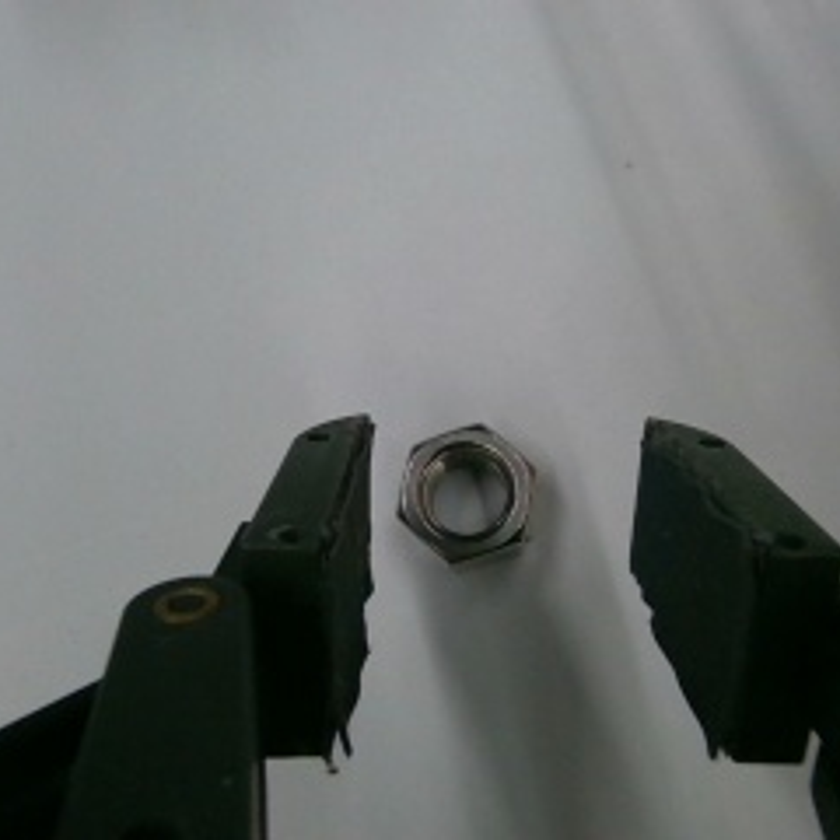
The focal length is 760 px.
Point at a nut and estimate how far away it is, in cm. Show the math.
Pixel: (470, 446)
Endpoints: (399, 513), (534, 474)
Size in the image = √((534 − 399)² + (513 − 474)²) = 141 px
Real size ≈ 2.2 cm
Distance = focal length × real size ÷ size in the image = 760 × 2.2 ÷ 141 = 11.9 cm
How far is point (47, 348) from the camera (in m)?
0.148
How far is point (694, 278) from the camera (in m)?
0.138
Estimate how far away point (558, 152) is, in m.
0.148
